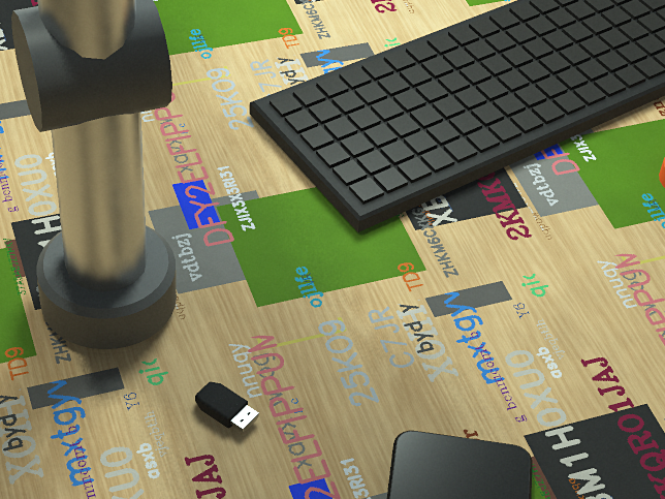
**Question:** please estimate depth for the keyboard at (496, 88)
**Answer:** Its depth is about 993 millimetres.

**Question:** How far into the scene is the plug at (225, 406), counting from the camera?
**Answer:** Roughly 800 millimetres from the viewpoint.

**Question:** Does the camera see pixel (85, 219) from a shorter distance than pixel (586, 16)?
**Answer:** Yes

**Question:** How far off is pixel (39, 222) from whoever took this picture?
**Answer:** Pixel (39, 222) sits about 901 millimetres away.

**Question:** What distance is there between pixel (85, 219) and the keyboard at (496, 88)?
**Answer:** Somewhere around 340 millimetres.

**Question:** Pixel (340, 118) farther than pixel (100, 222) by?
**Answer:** Something like 182 millimetres.

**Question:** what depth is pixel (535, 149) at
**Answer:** 969 millimetres or so.

